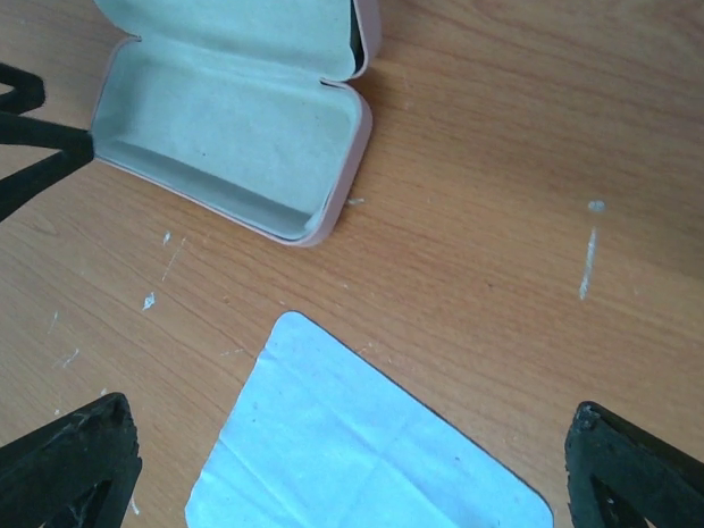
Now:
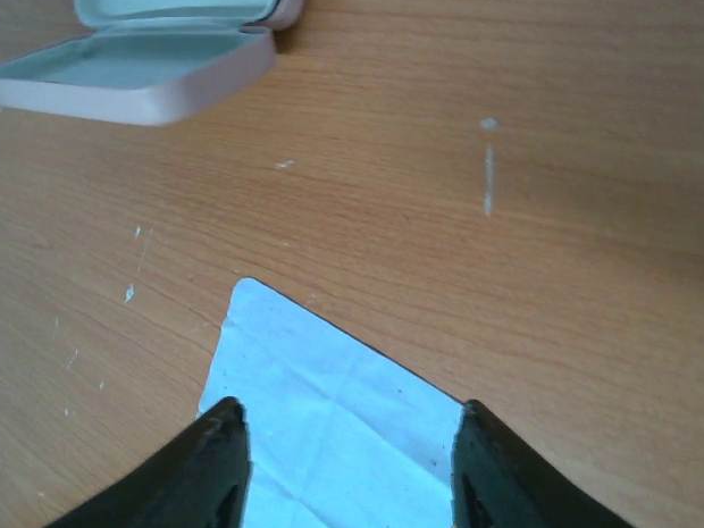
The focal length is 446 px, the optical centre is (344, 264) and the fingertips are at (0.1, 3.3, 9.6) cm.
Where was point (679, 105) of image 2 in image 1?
out of view
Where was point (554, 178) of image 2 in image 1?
[662, 276]
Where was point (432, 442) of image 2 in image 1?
[487, 516]
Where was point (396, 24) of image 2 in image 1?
[505, 80]
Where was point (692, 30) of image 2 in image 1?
out of view
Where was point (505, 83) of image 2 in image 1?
[622, 167]
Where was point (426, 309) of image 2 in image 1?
[498, 381]
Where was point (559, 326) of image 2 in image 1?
[644, 425]
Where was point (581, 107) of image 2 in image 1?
[703, 209]
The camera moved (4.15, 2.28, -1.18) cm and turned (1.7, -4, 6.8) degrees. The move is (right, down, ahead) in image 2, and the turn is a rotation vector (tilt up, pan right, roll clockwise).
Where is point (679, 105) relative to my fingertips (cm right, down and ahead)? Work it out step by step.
Match in image 1: out of view, so can't triangulate
Depth by eye ≈ 12.5 cm
Right of the camera = (x - centre x) * depth / focal length = (679 - 344) * 12.5 / 446 = 9.4 cm
Down from the camera = (y - centre y) * depth / focal length = (105 - 264) * 12.5 / 446 = -4.5 cm
From the fingertips = (right, down, depth) - fingertips = (9.4, -4.5, 12.5) - (0.1, 3.3, 9.6) = (9.3, -7.8, 2.9) cm
Between the fingers? no
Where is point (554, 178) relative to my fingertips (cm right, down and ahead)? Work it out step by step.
Match in image 1: (662, 276)
Lens distortion: small
With the camera's turn undone = (662, 276) rotated by (-1.7, 4, -6.8) degrees = (711, 249)
Parallax in x = 711 - 554 = 157 px
Pixels from centre = 711 - 344 = 367 px
Depth = (focal length * move right - pixels from centre * move ahead) / parallax = (446 * 4.15 - 367 * (-1.18)) / 157 = (1850.9 - (-433.06)) / 157 = 2283.96 / 157 = 14.5 cm
Right of the camera = (x - centre x) * depth / focal length = (554 - 344) * 14.5 / 446 = 6.8 cm
Down from the camera = (y - centre y) * depth / focal length = (178 - 264) * 14.5 / 446 = -2.8 cm
From the fingertips = (right, down, depth) - fingertips = (6.8, -2.8, 14.5) - (0.1, 3.3, 9.6) = (6.7, -6.1, 4.9) cm
Between the fingers? no
